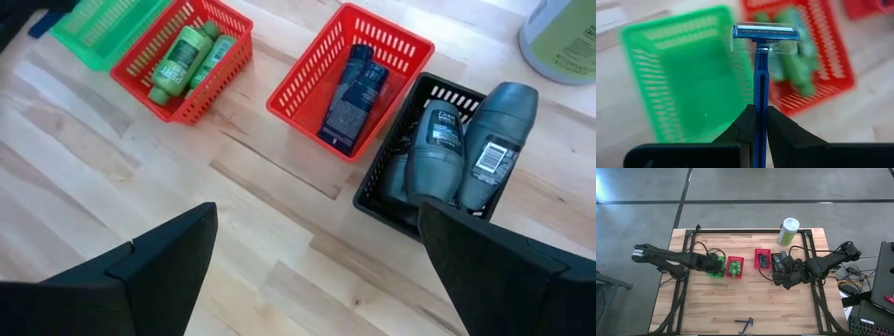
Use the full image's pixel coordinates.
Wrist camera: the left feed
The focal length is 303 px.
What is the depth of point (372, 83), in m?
0.316
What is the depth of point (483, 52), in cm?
35.0
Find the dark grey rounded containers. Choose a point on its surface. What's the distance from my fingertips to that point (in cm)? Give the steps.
Where the fingertips would meet: pixel (326, 218), depth ≈ 10.9 cm
Dark grey rounded containers: pixel (438, 160), depth ≈ 24.3 cm
Ahead = object depth − fingertip depth = 24.3 − 10.9 = 13.4 cm
Right of the fingertips ≈ 10.4 cm
Down from the fingertips ≈ -2.3 cm
Straight-line distance = √(ahead² + right² + down²) = √(13.4² + 10.4² + (-2.3)²) = 17.1 cm
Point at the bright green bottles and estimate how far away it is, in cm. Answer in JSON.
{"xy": [178, 58], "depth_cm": 36.1}
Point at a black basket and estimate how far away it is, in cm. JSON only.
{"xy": [380, 166], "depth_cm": 30.5}
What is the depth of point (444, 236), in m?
0.092
